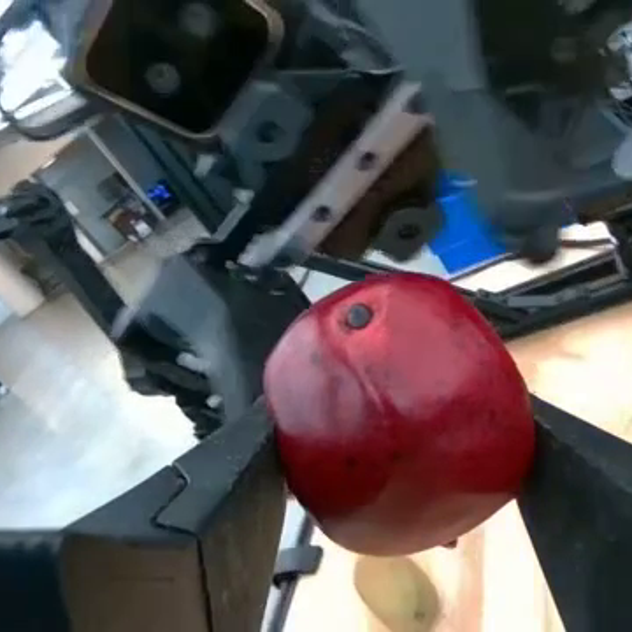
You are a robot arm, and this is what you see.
**Estimate the apple seen at column 401, row 422's real width, not how big it looks in the image.
1: 0.040 m
2: 0.024 m
3: 0.008 m
4: 0.014 m**
1

**Estimate depth: the apple seen at column 401, row 422.
1: 0.079 m
2: 0.172 m
3: 0.036 m
4: 0.374 m**
1

